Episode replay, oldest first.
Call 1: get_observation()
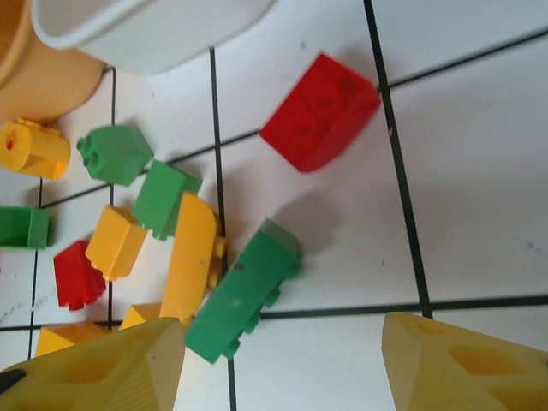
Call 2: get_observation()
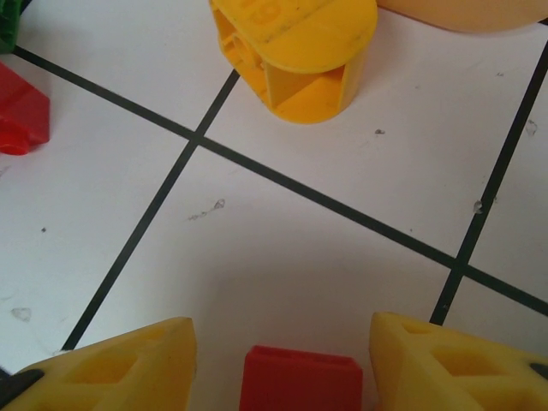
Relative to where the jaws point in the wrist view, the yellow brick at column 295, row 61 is 6.7cm up.
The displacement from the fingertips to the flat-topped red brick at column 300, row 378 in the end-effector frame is 0.5cm to the right, 0.8cm down and 0.8cm back.
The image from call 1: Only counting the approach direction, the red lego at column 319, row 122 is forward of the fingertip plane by 8.1cm.
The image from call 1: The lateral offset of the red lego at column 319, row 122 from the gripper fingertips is 1.8cm to the right.
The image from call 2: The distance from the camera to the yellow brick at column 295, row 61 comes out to 9.3cm.
